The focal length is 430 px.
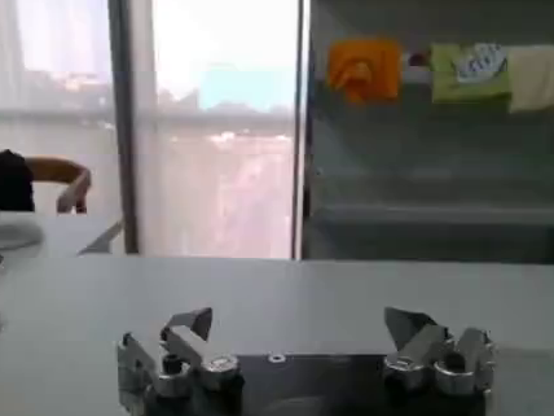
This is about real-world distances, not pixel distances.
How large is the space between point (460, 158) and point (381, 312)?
1180mm

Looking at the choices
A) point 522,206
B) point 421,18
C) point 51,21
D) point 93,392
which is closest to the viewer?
point 93,392

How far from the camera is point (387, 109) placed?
1.456 meters

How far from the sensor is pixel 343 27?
142.5 centimetres

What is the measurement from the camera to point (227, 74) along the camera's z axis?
1.656 meters

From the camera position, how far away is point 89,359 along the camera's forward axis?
37.8 cm

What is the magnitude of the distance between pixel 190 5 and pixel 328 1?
54.2cm

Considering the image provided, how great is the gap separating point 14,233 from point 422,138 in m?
1.257

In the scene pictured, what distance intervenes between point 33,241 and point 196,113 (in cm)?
112.9

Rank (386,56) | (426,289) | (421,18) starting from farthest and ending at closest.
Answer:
(421,18)
(386,56)
(426,289)

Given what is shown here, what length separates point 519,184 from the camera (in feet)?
4.767

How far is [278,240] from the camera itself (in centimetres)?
179.7

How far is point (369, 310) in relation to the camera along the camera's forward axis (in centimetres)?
48.0

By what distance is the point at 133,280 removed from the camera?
0.541 metres

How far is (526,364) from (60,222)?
28.92 inches

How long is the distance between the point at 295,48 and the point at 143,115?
0.661 m

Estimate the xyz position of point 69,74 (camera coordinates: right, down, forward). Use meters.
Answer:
(-0.832, -0.533, 1.698)

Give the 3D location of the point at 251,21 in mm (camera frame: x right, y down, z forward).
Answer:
(-95, -699, 1602)

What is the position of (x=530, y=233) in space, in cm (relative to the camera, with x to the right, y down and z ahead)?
(89.0, 9.1, 149.8)

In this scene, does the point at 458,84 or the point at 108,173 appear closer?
the point at 458,84

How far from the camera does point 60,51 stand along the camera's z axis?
1.677m

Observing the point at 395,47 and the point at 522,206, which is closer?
the point at 395,47

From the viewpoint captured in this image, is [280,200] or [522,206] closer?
[522,206]
